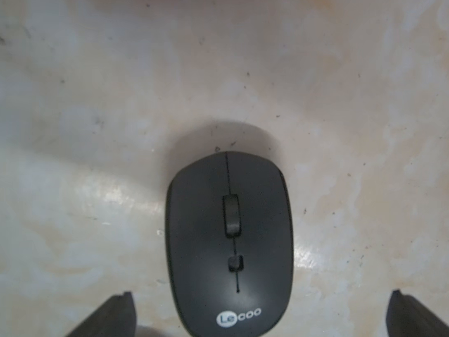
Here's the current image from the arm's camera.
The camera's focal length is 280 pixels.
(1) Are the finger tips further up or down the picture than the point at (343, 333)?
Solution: Up
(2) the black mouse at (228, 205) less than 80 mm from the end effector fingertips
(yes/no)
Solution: Yes
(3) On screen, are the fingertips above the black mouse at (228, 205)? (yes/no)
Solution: No
